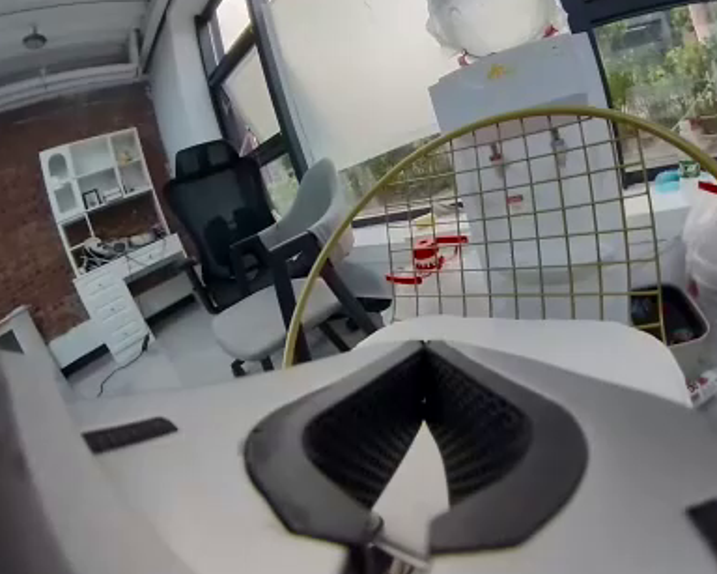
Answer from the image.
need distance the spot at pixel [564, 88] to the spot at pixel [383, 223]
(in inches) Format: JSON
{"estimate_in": 48.8}
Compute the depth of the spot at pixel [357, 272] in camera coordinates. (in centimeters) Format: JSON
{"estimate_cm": 141.6}
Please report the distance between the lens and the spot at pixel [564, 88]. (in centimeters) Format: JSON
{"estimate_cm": 26.1}
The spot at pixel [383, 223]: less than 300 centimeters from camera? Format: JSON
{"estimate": true}
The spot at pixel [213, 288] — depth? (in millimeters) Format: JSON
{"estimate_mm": 1348}
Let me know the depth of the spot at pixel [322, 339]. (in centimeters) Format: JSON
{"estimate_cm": 145.6}
